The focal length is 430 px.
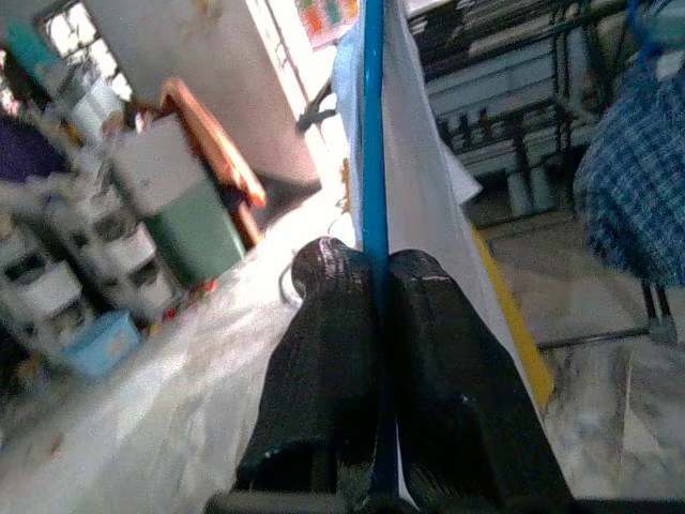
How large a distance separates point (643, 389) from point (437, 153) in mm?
1022

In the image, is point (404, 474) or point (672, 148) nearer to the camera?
point (404, 474)

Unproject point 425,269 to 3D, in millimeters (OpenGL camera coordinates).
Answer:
(16, -3, -83)

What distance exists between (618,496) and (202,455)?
1.04m

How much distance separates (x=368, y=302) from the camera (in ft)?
0.24

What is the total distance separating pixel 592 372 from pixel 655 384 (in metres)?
0.12

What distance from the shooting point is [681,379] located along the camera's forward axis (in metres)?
0.91

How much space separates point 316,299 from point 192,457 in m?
1.42

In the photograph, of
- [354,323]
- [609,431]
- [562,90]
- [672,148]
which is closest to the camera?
[354,323]

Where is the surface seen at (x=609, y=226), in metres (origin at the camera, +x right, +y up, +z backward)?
(0.354, 0.035, -0.570)

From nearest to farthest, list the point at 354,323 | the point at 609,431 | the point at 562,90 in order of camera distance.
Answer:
1. the point at 354,323
2. the point at 609,431
3. the point at 562,90

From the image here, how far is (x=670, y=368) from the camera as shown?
0.93m

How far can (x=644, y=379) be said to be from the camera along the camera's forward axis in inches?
36.86

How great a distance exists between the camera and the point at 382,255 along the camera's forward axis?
0.303ft

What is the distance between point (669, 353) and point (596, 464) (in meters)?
0.32

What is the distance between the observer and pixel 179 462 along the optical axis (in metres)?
1.29

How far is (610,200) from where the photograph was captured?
553 millimetres

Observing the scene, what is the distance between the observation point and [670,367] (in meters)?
0.93

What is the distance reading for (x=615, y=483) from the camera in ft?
2.63

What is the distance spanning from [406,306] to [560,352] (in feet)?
3.81

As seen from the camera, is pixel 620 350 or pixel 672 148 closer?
pixel 672 148

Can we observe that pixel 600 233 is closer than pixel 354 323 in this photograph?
No

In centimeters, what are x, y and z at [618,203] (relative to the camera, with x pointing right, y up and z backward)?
(35.2, 6.2, -54.9)
